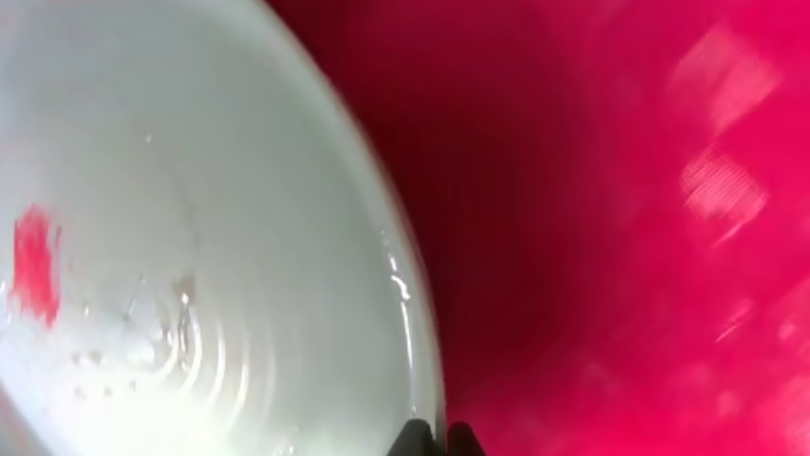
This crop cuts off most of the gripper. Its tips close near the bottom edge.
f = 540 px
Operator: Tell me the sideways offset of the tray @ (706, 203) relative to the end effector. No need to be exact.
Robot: Approximately 43 mm right.
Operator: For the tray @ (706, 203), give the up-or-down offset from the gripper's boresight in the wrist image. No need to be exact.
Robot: Nudge it 43 mm up.
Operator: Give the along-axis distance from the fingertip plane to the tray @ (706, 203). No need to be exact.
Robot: 8 mm in the pointing direction.
